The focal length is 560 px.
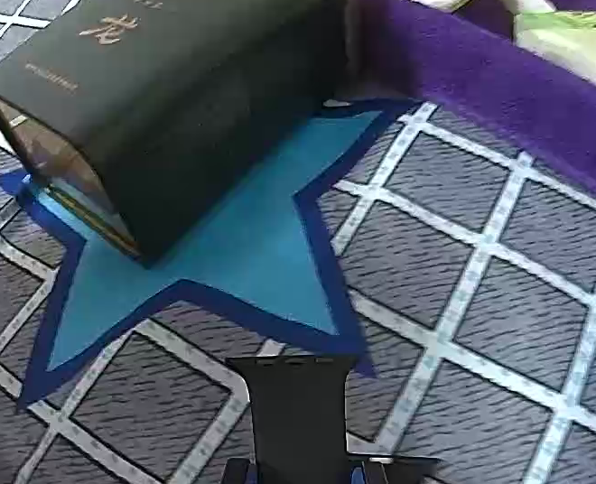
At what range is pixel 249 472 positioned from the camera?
4.31 inches

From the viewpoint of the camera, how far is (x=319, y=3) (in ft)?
0.587

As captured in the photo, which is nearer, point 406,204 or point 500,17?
point 406,204

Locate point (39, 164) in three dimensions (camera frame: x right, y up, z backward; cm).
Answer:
(-9.9, 3.3, -19.8)

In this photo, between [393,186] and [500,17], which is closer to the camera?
[393,186]

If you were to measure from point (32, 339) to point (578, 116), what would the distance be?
202mm

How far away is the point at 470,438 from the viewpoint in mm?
142

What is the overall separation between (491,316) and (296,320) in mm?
60

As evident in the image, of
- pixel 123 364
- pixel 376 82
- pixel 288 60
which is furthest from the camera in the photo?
pixel 376 82

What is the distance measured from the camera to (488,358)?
0.507 ft

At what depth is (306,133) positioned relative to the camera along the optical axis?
0.700 feet

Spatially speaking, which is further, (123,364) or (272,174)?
(272,174)

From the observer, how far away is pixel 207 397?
155 millimetres

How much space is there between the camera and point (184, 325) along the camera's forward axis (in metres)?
0.168

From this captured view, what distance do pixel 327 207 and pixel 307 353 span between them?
0.054 metres

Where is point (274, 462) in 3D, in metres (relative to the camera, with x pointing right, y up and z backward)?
(-0.005, -0.050, -0.119)

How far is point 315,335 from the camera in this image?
0.163 m

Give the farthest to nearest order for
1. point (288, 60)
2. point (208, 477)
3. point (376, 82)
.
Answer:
point (376, 82), point (288, 60), point (208, 477)

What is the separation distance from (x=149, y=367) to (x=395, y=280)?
0.263 feet

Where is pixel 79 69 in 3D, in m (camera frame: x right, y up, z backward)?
(-0.065, 0.054, -0.154)

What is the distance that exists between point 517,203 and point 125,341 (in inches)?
5.53

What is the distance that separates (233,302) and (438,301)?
0.063 m

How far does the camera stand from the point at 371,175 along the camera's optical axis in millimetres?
196
